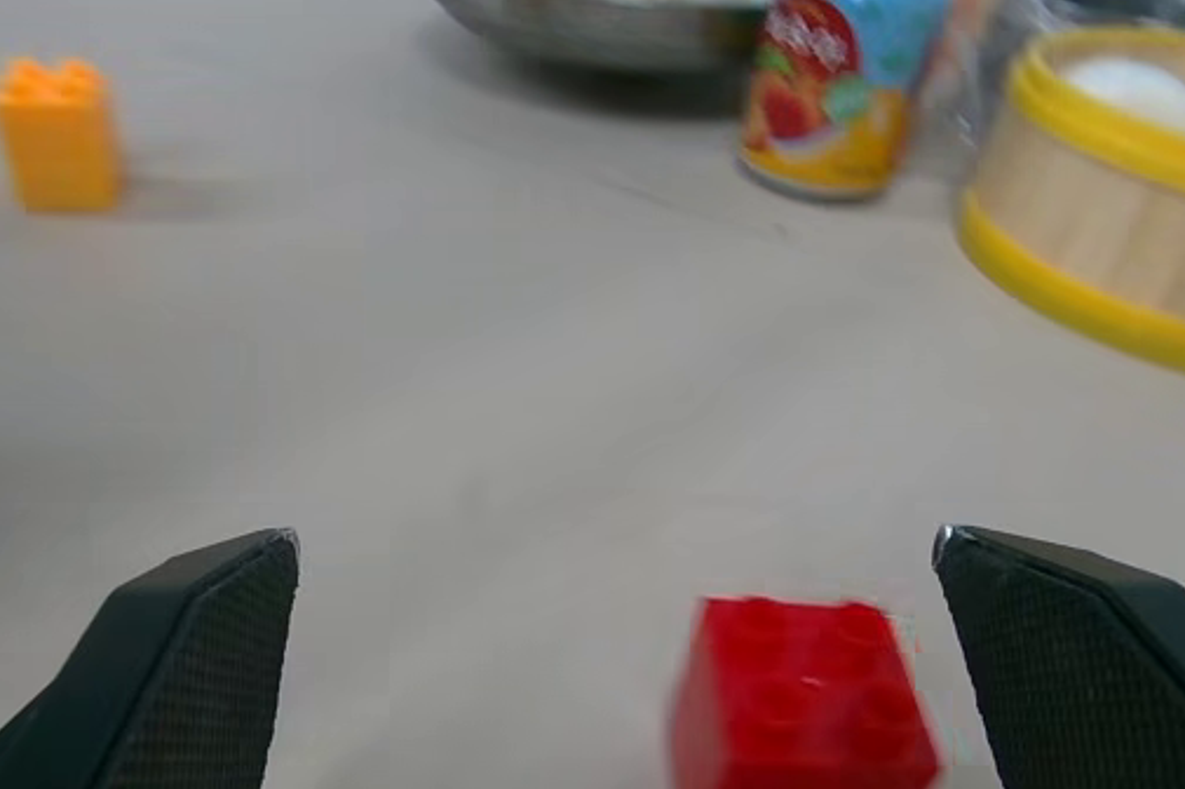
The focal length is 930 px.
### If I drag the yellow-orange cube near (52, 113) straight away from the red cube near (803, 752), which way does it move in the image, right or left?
left

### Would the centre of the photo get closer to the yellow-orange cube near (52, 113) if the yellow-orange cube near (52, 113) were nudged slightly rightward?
yes

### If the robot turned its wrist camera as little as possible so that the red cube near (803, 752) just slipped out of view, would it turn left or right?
left

